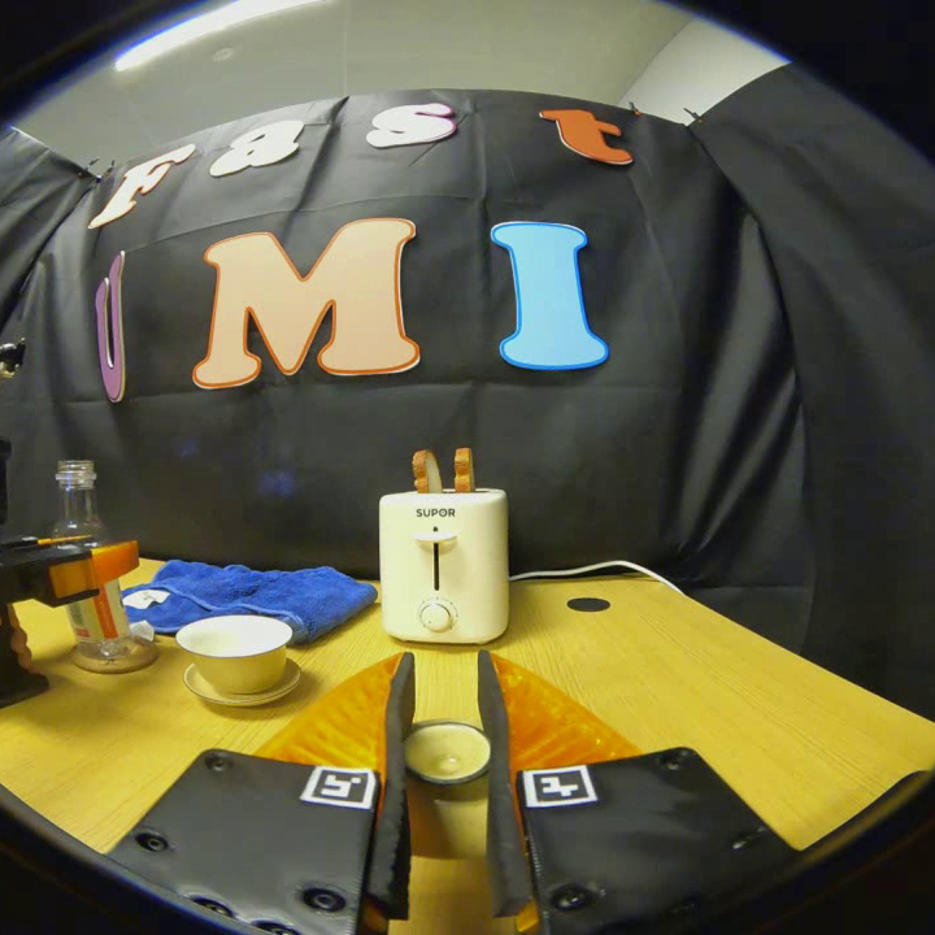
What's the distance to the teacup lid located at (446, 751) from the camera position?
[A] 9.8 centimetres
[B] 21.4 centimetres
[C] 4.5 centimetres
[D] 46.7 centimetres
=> [A] 9.8 centimetres
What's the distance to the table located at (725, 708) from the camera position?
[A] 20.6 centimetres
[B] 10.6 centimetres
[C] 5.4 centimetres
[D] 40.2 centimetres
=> [A] 20.6 centimetres
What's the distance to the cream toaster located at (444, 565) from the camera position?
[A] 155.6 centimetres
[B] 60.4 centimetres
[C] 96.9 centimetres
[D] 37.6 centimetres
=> [D] 37.6 centimetres
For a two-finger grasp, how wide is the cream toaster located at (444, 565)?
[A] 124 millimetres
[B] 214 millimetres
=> [A] 124 millimetres
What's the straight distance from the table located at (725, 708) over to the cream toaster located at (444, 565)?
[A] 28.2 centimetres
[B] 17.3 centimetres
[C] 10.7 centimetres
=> [A] 28.2 centimetres
